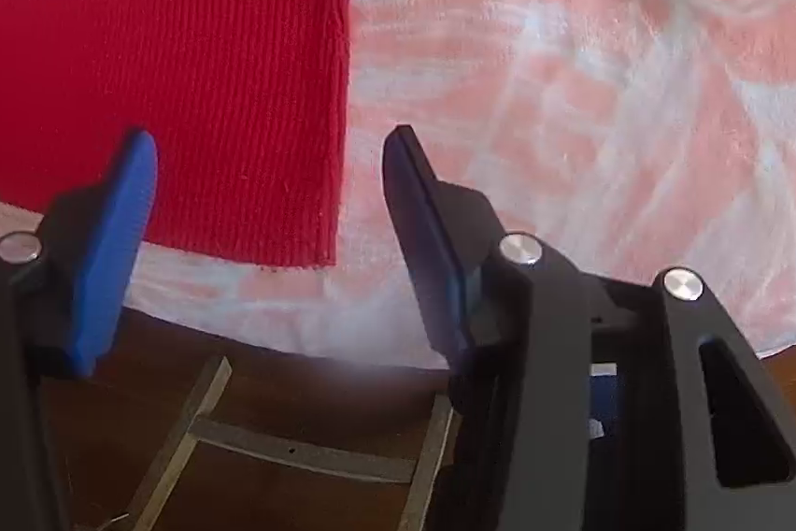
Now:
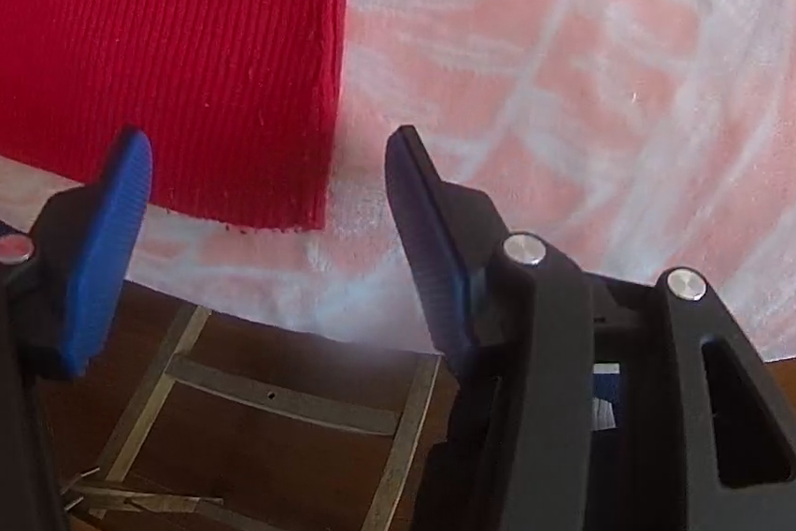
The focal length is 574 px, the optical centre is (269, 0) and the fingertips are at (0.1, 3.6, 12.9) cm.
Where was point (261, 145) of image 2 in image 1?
[286, 205]
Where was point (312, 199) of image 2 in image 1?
[326, 242]
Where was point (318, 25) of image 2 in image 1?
[327, 115]
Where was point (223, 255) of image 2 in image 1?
[257, 292]
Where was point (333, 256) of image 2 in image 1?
[344, 287]
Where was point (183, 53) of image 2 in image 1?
[221, 138]
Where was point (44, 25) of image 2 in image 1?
[104, 116]
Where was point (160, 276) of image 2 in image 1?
[201, 314]
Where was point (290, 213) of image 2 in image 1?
[310, 254]
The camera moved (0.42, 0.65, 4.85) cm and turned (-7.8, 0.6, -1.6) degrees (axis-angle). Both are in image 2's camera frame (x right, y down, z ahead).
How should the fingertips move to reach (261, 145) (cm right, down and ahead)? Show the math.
Same point in image 1: (286, 205)
Lens distortion: too large to triangulate
Estimated depth: about 14.2 cm
Right of the camera = (x - centre x) * depth / focal length = (261 - 269) * 14.2 / 574 = -0.2 cm
Down from the camera = (y - centre y) * depth / focal length = (145 - 0) * 14.2 / 574 = 3.6 cm
From the fingertips = (right, down, depth) - fingertips = (-0.2, 3.6, 14.2) - (0.1, 3.6, 12.9) = (-0.3, 0.0, 1.3) cm
Would the fingertips close on that exact spot? maybe
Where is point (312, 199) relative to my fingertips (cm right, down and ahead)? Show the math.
Same point in image 1: (326, 242)
Lens distortion: too large to triangulate
Estimated depth: about 13.4 cm
Right of the camera: about 1.1 cm
Down from the camera: about 4.9 cm
From the fingertips = (right, down, depth) - fingertips = (1.1, 4.9, 13.4) - (0.1, 3.6, 12.9) = (1.0, 1.3, 0.5) cm
Would the fingertips close on that exact spot? maybe
